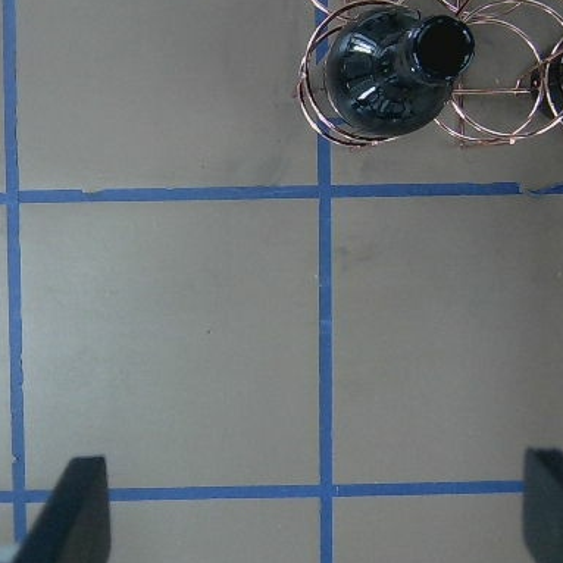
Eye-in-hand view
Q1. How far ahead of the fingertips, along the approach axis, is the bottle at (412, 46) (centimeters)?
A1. 13

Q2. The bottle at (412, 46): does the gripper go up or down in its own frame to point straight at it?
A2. up

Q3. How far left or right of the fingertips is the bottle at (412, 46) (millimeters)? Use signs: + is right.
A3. 50

